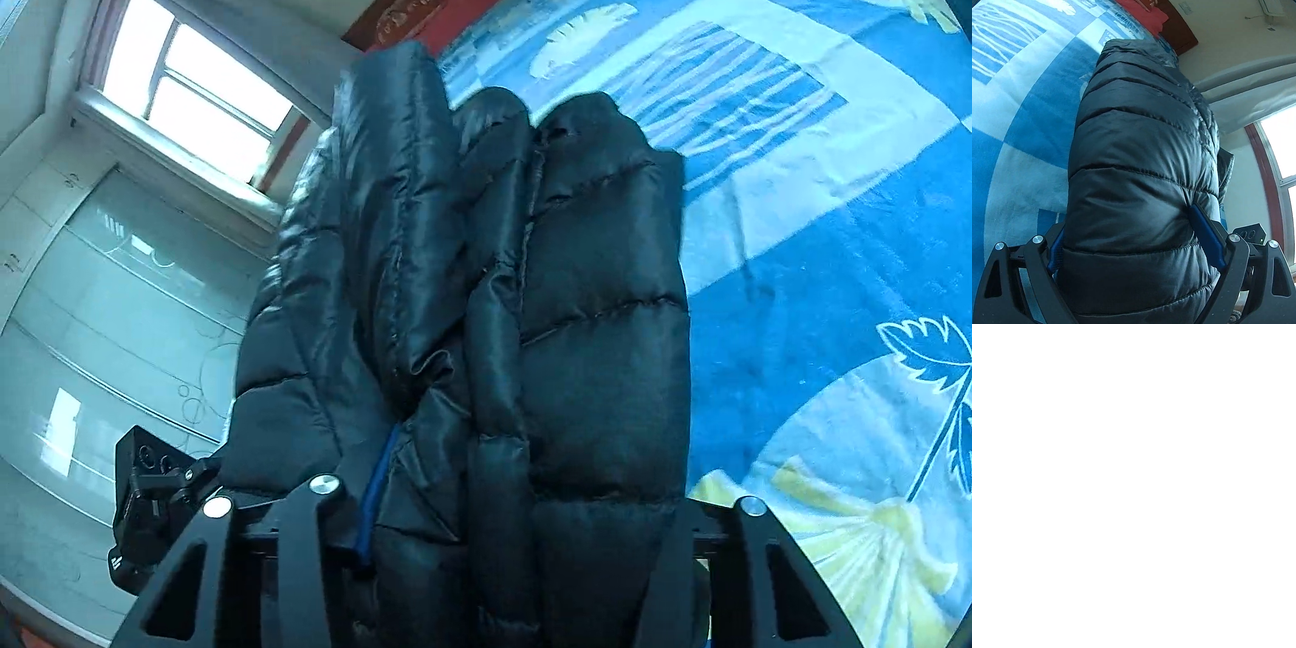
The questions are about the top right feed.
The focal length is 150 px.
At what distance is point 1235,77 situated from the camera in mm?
732

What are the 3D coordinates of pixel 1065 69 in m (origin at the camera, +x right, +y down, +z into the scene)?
(-0.088, -0.118, 0.155)

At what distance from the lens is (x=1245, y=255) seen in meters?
0.05

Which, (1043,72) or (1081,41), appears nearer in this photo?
(1043,72)

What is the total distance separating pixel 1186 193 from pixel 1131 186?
46 millimetres

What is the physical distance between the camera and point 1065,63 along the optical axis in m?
0.16

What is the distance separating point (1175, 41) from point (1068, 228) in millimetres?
1872

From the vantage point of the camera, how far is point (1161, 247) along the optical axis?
79mm

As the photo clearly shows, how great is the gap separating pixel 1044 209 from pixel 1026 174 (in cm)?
3.3

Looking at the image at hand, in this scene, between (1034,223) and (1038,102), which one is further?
(1038,102)

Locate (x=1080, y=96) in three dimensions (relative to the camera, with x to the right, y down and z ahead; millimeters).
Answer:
(-66, -81, 169)

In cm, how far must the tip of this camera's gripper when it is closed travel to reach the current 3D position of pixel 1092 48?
26.9

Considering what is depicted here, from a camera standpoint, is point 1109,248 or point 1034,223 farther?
point 1034,223

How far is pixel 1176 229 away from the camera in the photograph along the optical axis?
0.297 ft

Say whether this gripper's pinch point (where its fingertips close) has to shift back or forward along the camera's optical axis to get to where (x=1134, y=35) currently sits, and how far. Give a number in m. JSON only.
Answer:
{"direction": "forward", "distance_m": 0.344}

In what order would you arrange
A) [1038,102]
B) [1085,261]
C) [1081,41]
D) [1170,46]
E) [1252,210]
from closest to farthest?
[1085,261], [1038,102], [1081,41], [1252,210], [1170,46]

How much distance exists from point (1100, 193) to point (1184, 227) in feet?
0.21

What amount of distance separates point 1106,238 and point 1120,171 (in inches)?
1.46

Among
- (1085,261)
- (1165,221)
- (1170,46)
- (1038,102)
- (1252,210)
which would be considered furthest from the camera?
(1170,46)

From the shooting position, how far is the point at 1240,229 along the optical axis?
0.796 ft

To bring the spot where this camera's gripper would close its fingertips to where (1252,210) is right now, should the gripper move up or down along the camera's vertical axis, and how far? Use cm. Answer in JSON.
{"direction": "down", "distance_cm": 20.5}

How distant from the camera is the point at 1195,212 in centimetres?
9.6

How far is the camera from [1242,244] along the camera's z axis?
5.8 cm

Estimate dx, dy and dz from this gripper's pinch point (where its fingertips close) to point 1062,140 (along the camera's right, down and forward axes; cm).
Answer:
(-7.1, -6.0, 0.7)

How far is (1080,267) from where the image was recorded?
6.4 cm

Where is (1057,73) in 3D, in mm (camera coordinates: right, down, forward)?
(-92, -107, 144)

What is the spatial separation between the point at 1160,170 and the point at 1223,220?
2.390 feet
